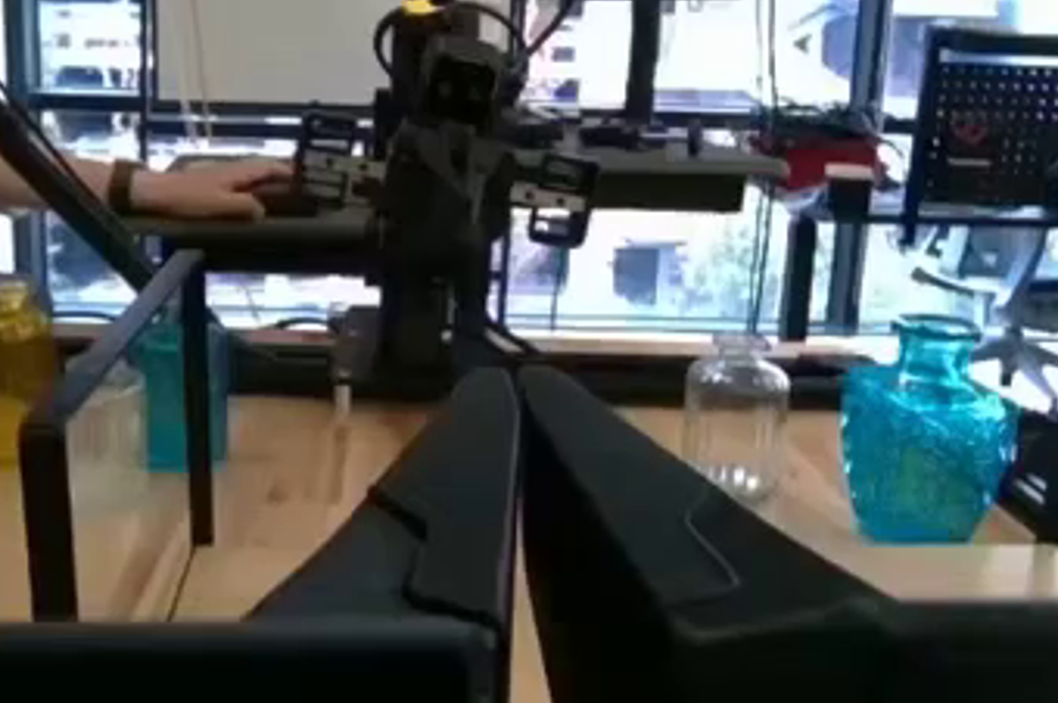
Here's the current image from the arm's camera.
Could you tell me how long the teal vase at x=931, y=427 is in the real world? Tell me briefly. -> Around 123 mm long.
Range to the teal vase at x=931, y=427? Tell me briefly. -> Somewhere near 533 mm.
